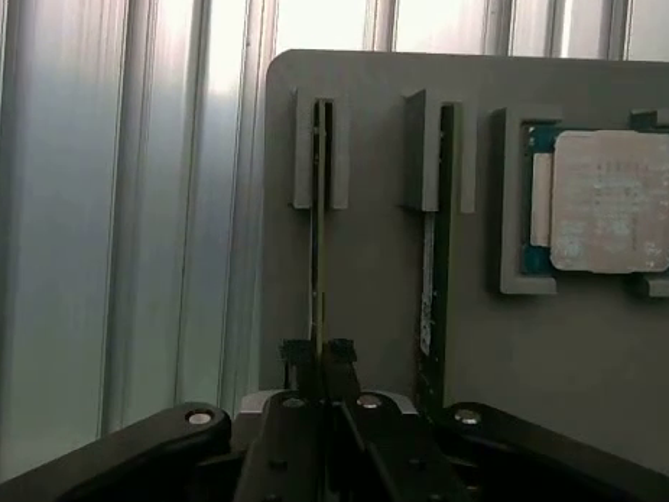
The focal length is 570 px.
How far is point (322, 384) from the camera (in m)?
0.126
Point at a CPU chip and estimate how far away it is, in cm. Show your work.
Position in the image: (613, 204)
Opposite edges: (605, 272), (610, 131)
Size in the image = sqrt((610 - 605)^2 + (272 - 131)^2) = 141 px
Physical size: about 4.3 cm
Distance = focal length * physical size / size in the image = 570 * 4.3 / 141 = 17.4 cm
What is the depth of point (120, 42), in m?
0.188
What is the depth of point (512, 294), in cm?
18.3
